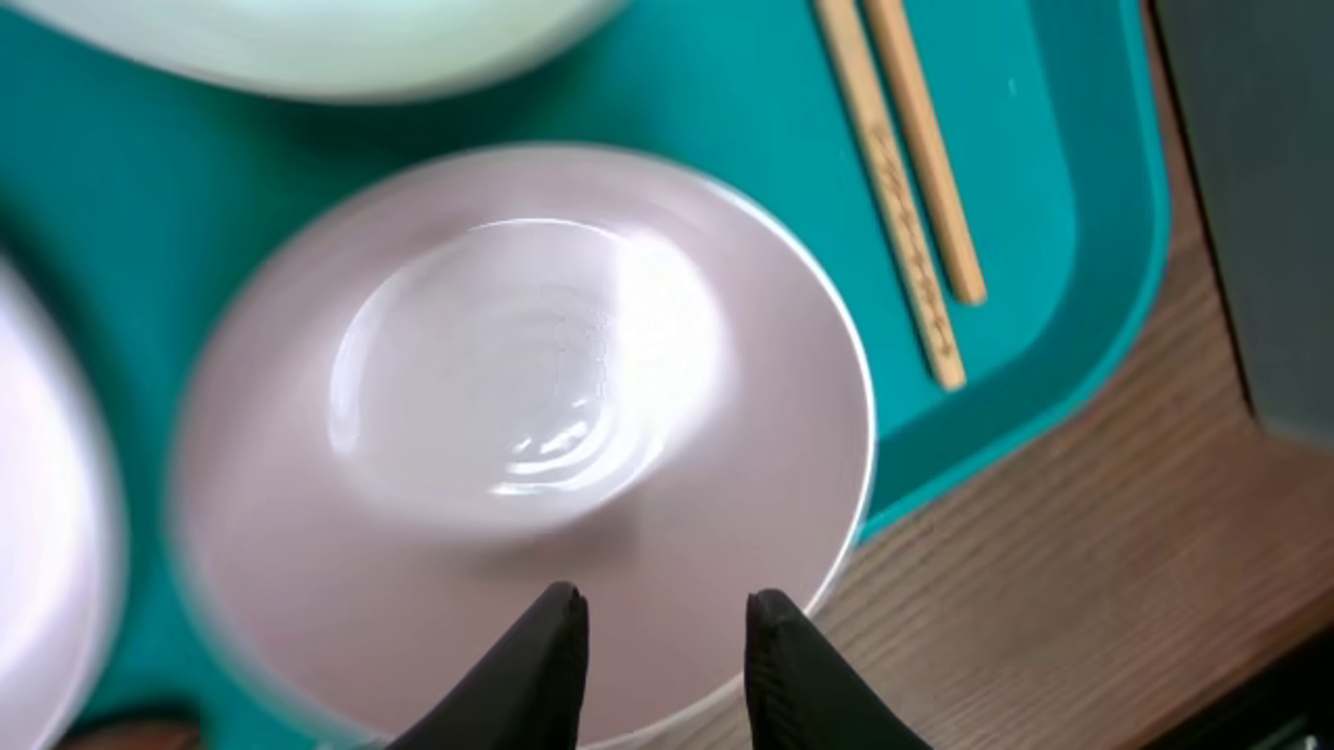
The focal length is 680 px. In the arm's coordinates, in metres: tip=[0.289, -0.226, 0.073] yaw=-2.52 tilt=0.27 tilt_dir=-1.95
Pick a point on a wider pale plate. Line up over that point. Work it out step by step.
Wider pale plate: pixel (534, 365)
Where the gripper would land: (598, 435)
Offset right in the image ≈ -0.014 m
Offset up in the image ≈ 0.018 m
Image right, in the arm's axes = (cos(yaw), sin(yaw)) = (cos(-2.52), sin(-2.52)) = (-0.813, -0.582)
Image up, in the arm's axes = (-sin(yaw), cos(yaw)) = (0.582, -0.813)
Move = offset right × image right + offset up × image up = -0.014 × (-0.813, -0.582) + 0.018 × (0.582, -0.813) = (0.022, -0.006) m
Target = tip + move = (0.289, -0.226) + (0.022, -0.006) = (0.311, -0.232) m
Length of the move = √(0.022² + (-0.006)²) = 0.023 m
Lined up before moving (within 0.02 m)? 0.023 ≥ 0.02, so no
